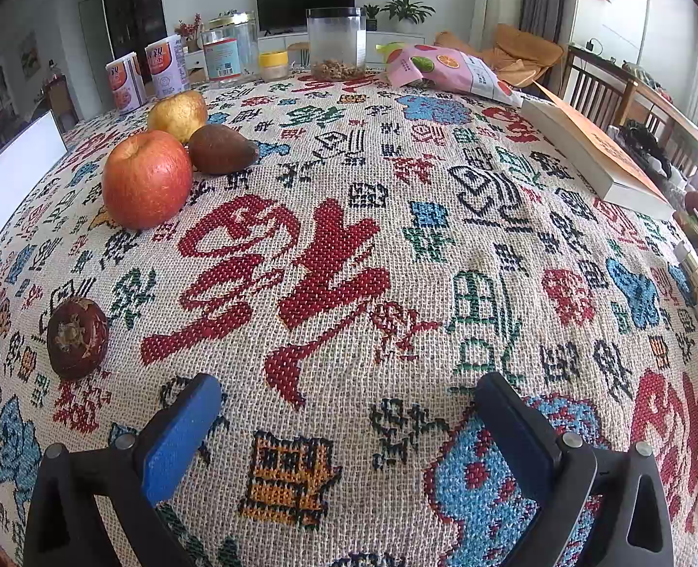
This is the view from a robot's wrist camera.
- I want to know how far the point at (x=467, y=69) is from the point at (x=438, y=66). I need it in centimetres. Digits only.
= 4.8
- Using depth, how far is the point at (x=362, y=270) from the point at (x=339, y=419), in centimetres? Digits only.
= 7.1
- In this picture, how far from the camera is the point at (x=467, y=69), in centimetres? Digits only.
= 31.1
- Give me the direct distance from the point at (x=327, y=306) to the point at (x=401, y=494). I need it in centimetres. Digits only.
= 8.3
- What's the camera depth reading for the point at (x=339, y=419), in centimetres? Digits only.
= 10.2
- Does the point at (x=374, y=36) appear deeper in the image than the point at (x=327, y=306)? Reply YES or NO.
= YES
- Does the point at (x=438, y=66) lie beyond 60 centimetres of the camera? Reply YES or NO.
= NO
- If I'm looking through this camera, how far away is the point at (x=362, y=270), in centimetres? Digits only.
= 14.5
